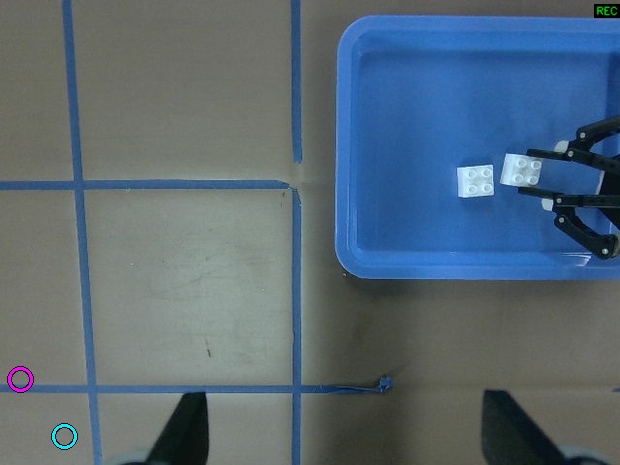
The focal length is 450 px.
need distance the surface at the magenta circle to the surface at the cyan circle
87mm.

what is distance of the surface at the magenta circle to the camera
532mm.

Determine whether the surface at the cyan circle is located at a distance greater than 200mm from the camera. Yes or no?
Yes.

